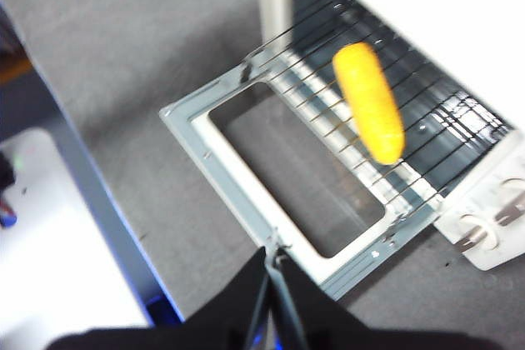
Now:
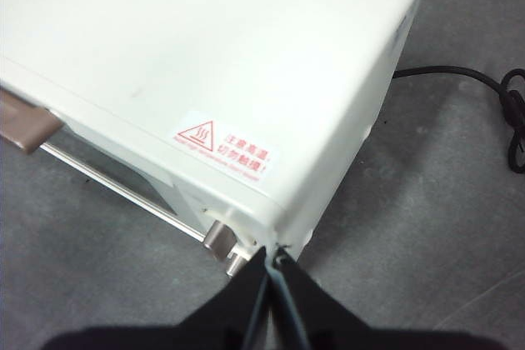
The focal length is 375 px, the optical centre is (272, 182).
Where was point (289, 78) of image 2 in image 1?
out of view
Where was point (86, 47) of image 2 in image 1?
[465, 22]
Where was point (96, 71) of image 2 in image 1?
[474, 43]
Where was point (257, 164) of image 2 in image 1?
out of view
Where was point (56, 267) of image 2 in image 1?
[282, 187]
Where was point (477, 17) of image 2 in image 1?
out of view
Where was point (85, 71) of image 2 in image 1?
[465, 40]
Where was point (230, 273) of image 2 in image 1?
[474, 241]
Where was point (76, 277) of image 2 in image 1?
[297, 200]
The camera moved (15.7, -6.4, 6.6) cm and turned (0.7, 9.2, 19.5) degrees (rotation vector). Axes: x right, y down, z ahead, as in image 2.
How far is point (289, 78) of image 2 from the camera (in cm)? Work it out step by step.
In image 1: out of view, so can't triangulate
Estimated depth ≈ 20.9 cm
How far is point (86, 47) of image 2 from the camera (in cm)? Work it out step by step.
In image 1: (465, 22)
Lens distortion: small
Corrected for the turn = (465, 22) rotated by (-0.7, -9.2, -19.5) degrees = (336, -6)
Disparity in x = 336 - 86 = 250 px
Pixels from centre = 336 - 272 = 64 px
Depth = (focal length * move right - pixels from centre * move ahead) / disparity = (375 * 15.7 - 64 * 6.6) / 250 = (5887.5 - 422.4) / 250 = 5465.1 / 250 = 21.9 cm
